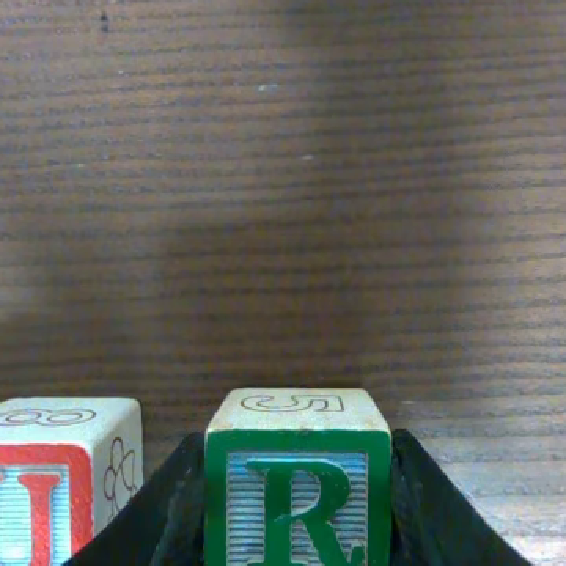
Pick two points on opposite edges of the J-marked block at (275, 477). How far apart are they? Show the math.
True size ≈ 2.8 cm
Edge pixels: (206, 477), (389, 477)
Size in pixels = 389 - 206 = 183 px
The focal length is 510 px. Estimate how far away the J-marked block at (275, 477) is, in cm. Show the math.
Depth = focal length × true size / size in pixels = 510 × 2.8 / 183 = 7.8 cm
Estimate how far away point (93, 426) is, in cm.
9.2
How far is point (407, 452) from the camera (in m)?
0.084
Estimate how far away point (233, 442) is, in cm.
7.8
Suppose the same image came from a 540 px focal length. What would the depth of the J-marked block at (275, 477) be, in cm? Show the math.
Depth = focal length × true size / size in pixels = 540 × 2.8 / 183 = 8.3 cm
